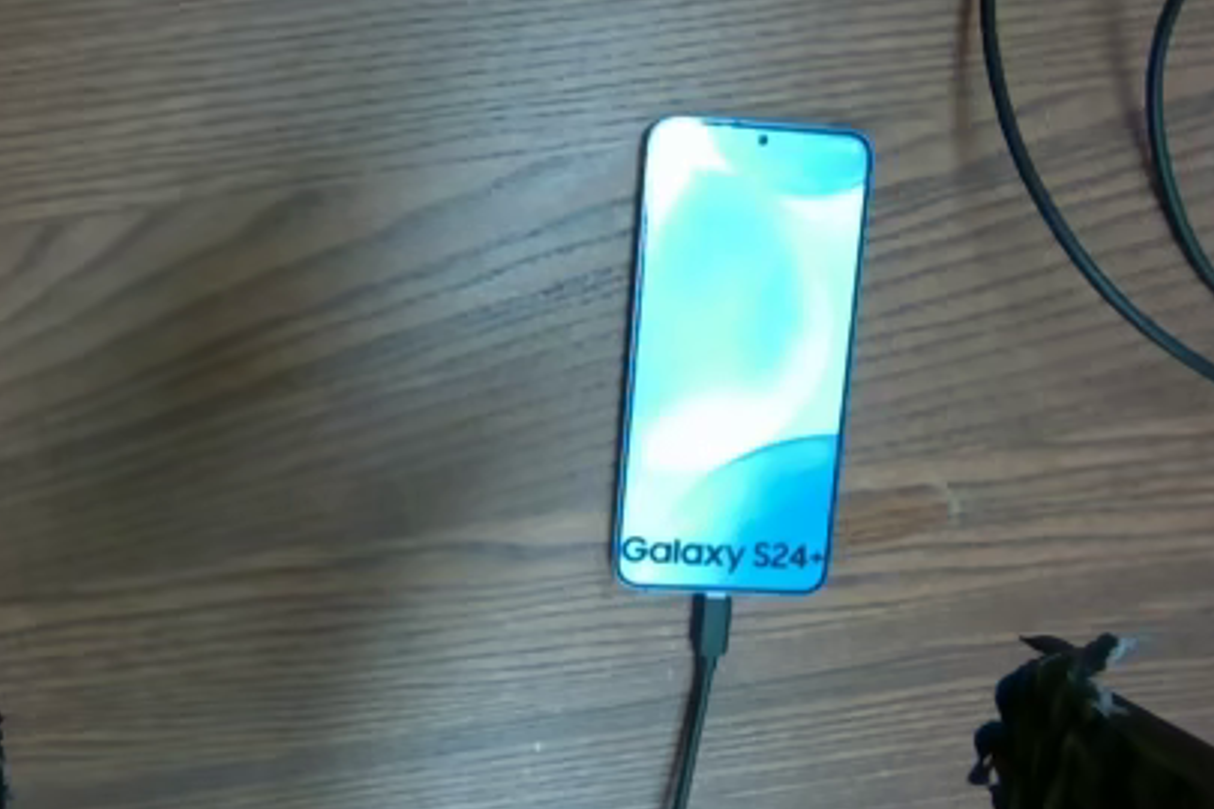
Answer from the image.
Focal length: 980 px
**Question:** A curtain is lowered over the photo from its top edge. Which of the charger @ column 705, row 636 or the phone @ column 741, row 352 gets covered first?
**Answer:** the phone

**Question:** Cropping in from just one edge, from which edge, top or bottom, would the phone @ column 741, row 352 survive longer than the charger @ column 705, row 636?
**Answer:** bottom

